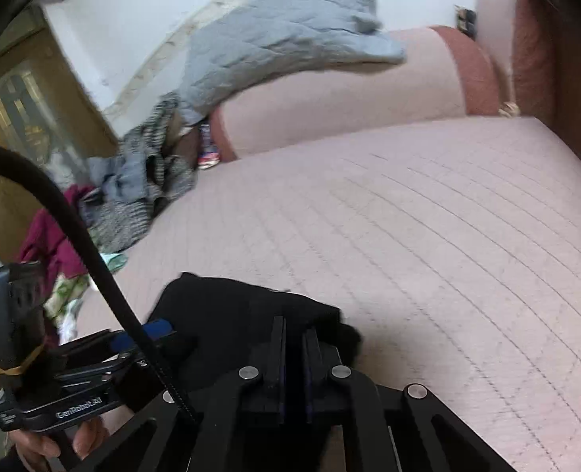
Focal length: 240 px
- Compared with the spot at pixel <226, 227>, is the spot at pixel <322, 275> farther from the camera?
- no
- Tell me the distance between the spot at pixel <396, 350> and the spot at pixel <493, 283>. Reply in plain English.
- Straight-line distance, the spot at pixel <396, 350> to the spot at pixel <493, 283>: 9.7 centimeters.
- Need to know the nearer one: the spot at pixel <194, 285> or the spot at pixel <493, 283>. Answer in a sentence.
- Weighing the spot at pixel <194, 285> against the spot at pixel <493, 283> for camera distance, the nearer is the spot at pixel <493, 283>.
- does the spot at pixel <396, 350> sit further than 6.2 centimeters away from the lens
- yes
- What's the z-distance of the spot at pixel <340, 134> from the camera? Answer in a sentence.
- Along the camera's viewing axis, the spot at pixel <340, 134> is 51.3 centimeters out.
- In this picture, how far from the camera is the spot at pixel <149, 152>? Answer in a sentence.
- Looking through the camera, the spot at pixel <149, 152> is about 57.0 centimeters away.
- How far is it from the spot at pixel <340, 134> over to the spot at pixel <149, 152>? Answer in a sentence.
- The direct distance between the spot at pixel <340, 134> and the spot at pixel <149, 152> works out to 50.2 centimeters.
